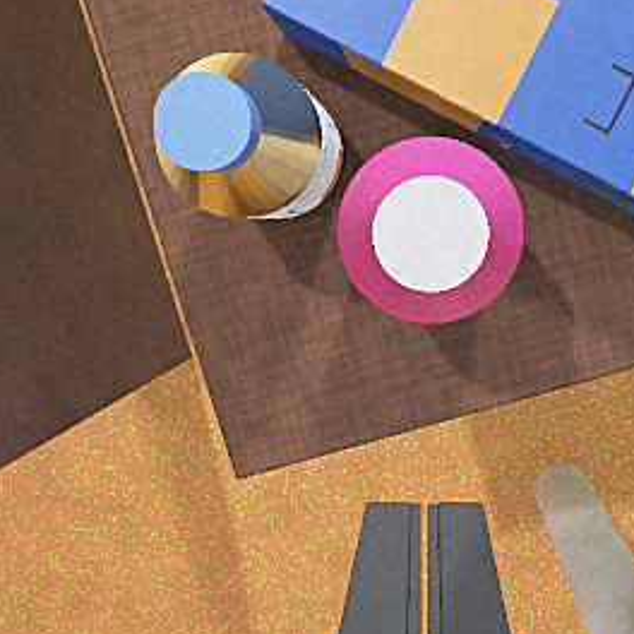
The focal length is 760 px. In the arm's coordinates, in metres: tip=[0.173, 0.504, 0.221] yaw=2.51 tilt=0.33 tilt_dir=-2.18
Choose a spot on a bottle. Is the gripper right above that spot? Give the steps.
Bottle: pixel (431, 229)
Spot straight below the gripper: (428, 318)
Error right in the picture ≈ 0.001 m
Error up in the picture ≈ 0.044 m
Picture right, in the arm's axes = (cos(yaw), sin(yaw)) = (cos(2.51), sin(2.51)) = (-0.807, 0.590)
Picture up, in the arm's axes = (-sin(yaw), cos(yaw)) = (-0.590, -0.807)
Move = error right * picture right + error up * picture up = 0.001 * (-0.807, 0.590) + 0.044 * (-0.590, -0.807) = (-0.027, -0.035) m
Target = tip + move = (0.173, 0.504) + (-0.027, -0.035) = (0.146, 0.469) m
Distance to move = sqrt((-0.027)^2 + (-0.035)^2) = 0.044 m
Lined up (within 0.02 m)? 0.044 >= 0.02, so no
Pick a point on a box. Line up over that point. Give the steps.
Box: pixel (565, 6)
Spot straight below the gripper: (428, 318)
Error right in the picture ≈ 0.055 m
Error up in the picture ≈ 0.132 m
Picture right, in the arm's axes = (cos(yaw), sin(yaw)) = (cos(2.51), sin(2.51)) = (-0.807, 0.590)
Picture up, in the arm's axes = (-sin(yaw), cos(yaw)) = (-0.590, -0.807)
Move = error right * picture right + error up * picture up = 0.055 * (-0.807, 0.590) + 0.132 * (-0.590, -0.807) = (-0.122, -0.074) m
Target = tip + move = (0.173, 0.504) + (-0.122, -0.074) = (0.051, 0.430) m
Distance to move = sqrt((-0.122)^2 + (-0.074)^2) = 0.143 m
Lined up already (within 0.02 m)? 0.143 >= 0.02, so no
